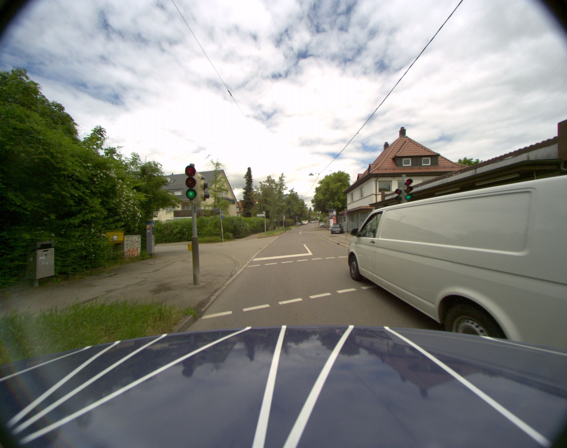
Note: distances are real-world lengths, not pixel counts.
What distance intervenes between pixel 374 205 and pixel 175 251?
19593mm

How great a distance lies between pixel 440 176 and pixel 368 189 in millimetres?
6760

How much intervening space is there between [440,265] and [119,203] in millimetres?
8886

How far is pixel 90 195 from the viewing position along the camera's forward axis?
5.79 m

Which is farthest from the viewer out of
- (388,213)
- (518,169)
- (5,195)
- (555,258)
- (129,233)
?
(388,213)

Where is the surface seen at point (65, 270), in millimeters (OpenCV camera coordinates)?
(-5982, 1209, 5425)

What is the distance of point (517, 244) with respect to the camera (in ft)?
5.49

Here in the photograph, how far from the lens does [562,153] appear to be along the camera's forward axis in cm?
605

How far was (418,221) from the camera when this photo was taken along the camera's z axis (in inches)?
117

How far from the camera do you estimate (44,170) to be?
16.3 ft

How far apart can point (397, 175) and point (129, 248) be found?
2289 cm

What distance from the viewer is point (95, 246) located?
20.7 ft

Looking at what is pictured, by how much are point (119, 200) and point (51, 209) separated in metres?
1.87

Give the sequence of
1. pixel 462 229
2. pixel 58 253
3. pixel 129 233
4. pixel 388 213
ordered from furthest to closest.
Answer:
pixel 388 213 → pixel 129 233 → pixel 58 253 → pixel 462 229

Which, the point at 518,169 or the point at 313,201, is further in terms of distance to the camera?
the point at 313,201

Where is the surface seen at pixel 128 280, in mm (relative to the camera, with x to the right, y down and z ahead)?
(-5040, 1757, 6421)

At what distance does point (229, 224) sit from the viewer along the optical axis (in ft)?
77.2

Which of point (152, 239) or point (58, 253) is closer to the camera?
point (58, 253)

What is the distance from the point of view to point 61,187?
510cm

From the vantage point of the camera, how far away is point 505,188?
7.05m

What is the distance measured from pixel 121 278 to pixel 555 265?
9.11 meters

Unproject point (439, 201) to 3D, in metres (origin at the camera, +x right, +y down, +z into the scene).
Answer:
(8.93, -1.40, 11.48)

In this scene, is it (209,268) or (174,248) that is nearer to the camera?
(209,268)
